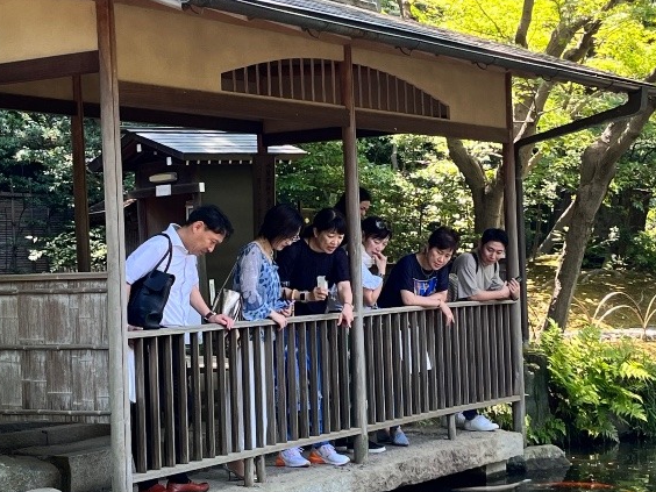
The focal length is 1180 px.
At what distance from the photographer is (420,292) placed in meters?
10.5

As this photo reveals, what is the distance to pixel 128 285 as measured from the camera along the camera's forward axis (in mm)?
7641

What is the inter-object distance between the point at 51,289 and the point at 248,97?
2165 mm

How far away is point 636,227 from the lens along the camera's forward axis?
24533mm

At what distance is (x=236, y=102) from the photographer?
8845 mm

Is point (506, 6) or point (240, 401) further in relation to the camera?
point (506, 6)

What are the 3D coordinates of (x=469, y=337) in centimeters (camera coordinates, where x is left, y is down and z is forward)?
(-132, 86, 1101)

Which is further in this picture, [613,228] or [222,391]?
[613,228]

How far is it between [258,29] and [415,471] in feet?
12.8

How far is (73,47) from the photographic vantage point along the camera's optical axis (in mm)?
7749

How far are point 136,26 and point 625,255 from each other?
1778cm

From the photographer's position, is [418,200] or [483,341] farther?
[418,200]

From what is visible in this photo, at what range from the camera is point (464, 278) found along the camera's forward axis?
36.8ft

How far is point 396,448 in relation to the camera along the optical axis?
10317 mm

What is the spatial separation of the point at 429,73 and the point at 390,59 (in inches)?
25.7

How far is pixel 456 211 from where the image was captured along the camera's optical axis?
21.1m

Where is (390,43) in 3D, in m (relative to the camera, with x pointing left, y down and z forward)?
(-0.44, -1.43, 8.39)

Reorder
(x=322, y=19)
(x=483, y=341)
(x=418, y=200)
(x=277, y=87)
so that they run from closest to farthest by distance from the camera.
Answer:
(x=322, y=19) < (x=277, y=87) < (x=483, y=341) < (x=418, y=200)

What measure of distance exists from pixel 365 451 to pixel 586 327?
19.0ft

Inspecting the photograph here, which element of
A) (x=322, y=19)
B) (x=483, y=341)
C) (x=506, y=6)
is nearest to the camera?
(x=322, y=19)

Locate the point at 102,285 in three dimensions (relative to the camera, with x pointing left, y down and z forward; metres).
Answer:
(1.44, 0.25, 7.58)

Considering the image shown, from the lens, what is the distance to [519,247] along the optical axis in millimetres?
12560

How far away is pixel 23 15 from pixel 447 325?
4.68 m
